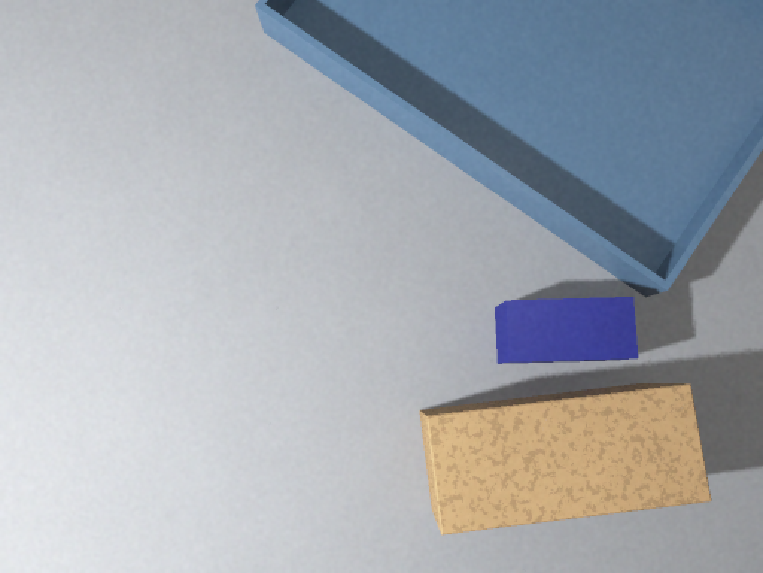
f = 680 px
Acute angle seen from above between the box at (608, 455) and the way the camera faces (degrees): 84 degrees
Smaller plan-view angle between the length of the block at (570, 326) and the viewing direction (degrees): 89 degrees
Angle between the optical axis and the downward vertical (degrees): 8 degrees
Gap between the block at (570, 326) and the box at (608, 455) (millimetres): 16 mm
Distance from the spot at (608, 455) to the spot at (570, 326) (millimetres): 75 mm
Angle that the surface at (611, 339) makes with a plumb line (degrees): 90 degrees
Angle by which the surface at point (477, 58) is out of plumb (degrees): 90 degrees
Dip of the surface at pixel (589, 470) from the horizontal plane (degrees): 0 degrees
